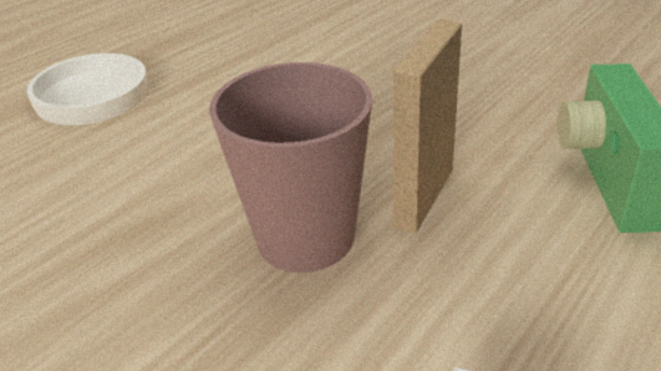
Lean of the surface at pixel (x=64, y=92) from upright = 90 deg
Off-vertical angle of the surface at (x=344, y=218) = 8 deg
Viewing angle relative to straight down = 51 deg
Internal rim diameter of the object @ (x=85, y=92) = 7.4 centimeters
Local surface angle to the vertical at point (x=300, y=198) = 7 deg
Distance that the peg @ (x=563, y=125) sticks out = 2.1 centimeters
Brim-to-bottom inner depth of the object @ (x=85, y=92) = 1.2 centimeters
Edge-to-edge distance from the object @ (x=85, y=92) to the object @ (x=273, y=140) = 16.1 centimeters
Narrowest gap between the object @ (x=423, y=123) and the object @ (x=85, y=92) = 22.2 centimeters
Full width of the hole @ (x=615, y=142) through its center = 1.4 centimeters
